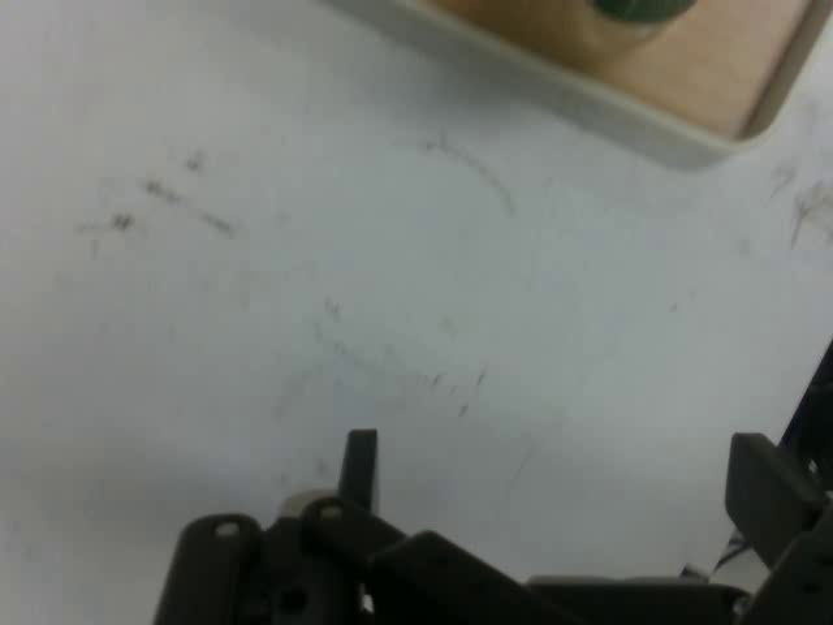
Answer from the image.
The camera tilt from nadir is 8 degrees.
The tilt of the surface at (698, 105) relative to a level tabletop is 1 degree.
